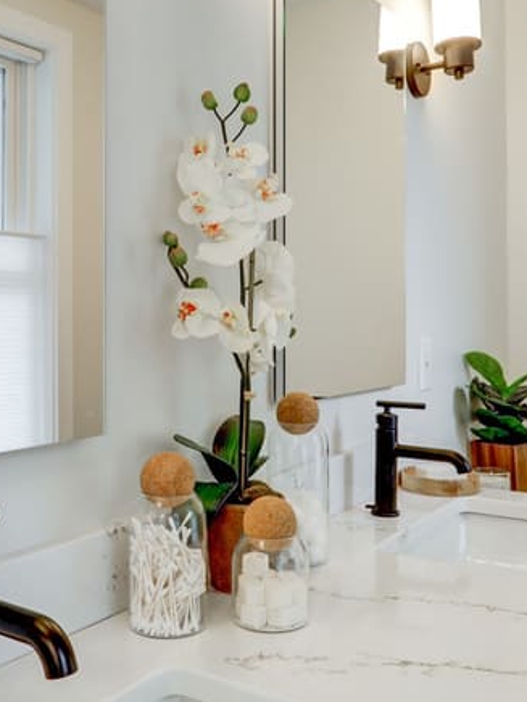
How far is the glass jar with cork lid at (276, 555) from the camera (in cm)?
86.8
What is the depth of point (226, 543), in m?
0.979
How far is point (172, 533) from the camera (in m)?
0.850
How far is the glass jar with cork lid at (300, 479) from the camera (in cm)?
118.0
